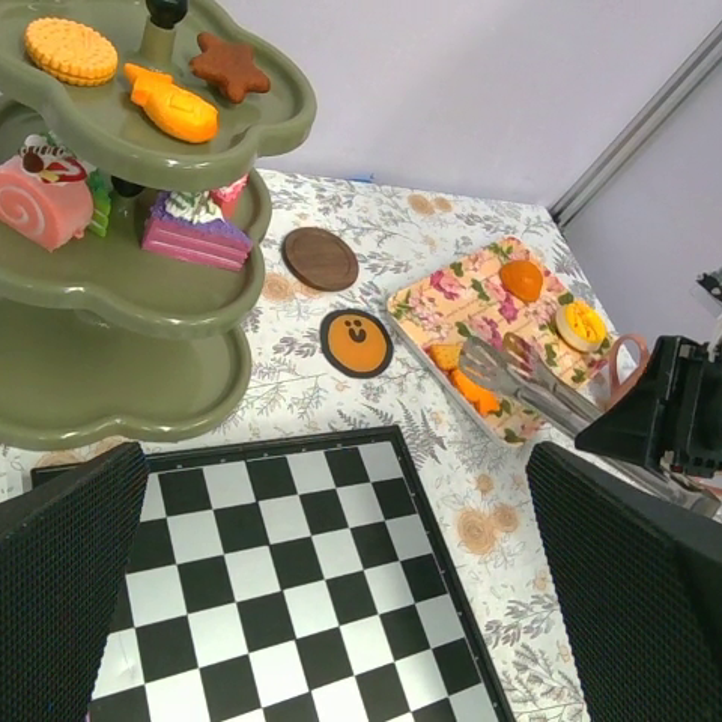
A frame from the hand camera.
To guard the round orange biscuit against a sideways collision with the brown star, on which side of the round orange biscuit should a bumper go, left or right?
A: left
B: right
B: right
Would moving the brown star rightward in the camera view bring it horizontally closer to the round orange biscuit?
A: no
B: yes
A: no
